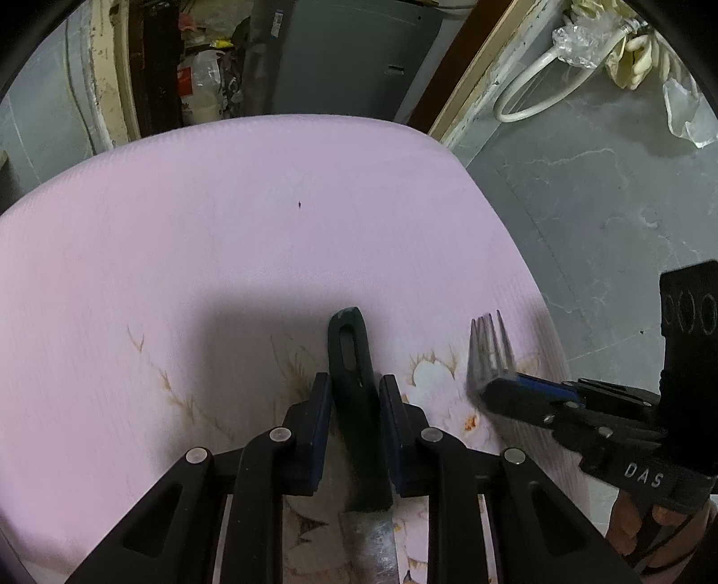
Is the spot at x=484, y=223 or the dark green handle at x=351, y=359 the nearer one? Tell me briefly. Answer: The dark green handle at x=351, y=359 is closer to the camera.
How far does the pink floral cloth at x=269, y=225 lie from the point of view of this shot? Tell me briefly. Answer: The depth is 5.4in.
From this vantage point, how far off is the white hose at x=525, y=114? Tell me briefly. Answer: Somewhere near 15.7in.
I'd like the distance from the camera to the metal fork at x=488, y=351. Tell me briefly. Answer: I'd say 6.1in.
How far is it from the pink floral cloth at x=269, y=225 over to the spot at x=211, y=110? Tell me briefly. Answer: Around 52.8in, point to point.
